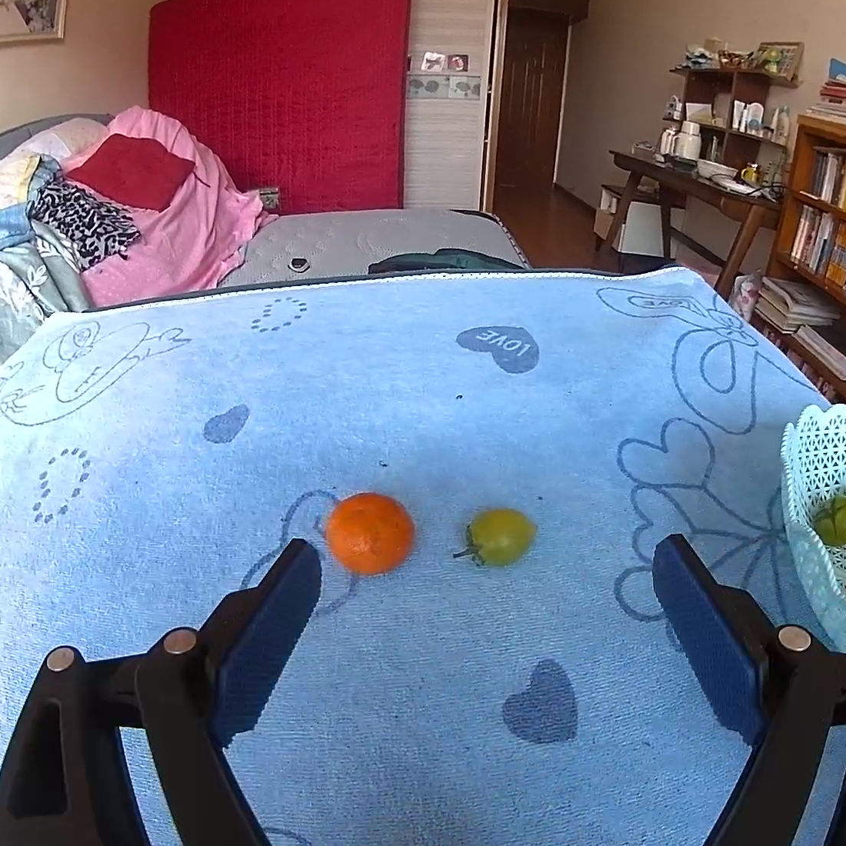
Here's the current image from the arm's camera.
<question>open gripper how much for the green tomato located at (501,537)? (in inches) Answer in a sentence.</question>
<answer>The span of the green tomato located at (501,537) from edge to edge is 1.2 in.</answer>
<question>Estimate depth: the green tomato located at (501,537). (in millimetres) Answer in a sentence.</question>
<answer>Seen from the camera, the green tomato located at (501,537) lies at a depth of 208 mm.</answer>
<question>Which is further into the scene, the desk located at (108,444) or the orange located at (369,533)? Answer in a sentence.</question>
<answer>As for the desk located at (108,444) and the orange located at (369,533), the farther away is the desk.</answer>
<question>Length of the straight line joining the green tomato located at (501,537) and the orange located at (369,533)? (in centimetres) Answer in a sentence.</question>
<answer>The distance of the green tomato located at (501,537) from the orange located at (369,533) is about 5.9 cm.</answer>
